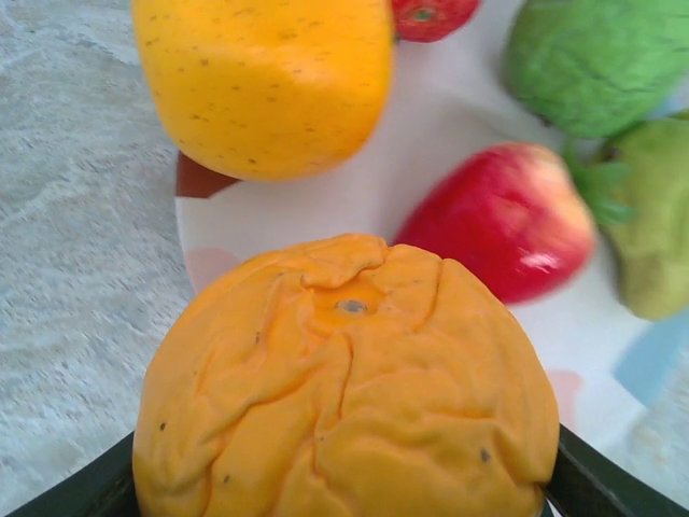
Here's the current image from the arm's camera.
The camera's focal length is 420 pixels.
(1) Please tell me the depth of the spot at pixel (309, 194) as seen from the camera. Answer in m.
Solution: 0.174 meters.
(2) I'm checking: the spot at pixel (325, 459) further than 0.13 meters from the camera?
Solution: No.
(3) Does the gap between the lens and the spot at pixel (536, 442) exceed 0.09 meters?
Solution: No.
(4) The spot at pixel (477, 253) is how far from the spot at pixel (272, 94) (m)?
Solution: 0.085 meters.
(5) The spot at pixel (151, 191) and the spot at pixel (272, 94): which is further from the camera?
Solution: The spot at pixel (151, 191).
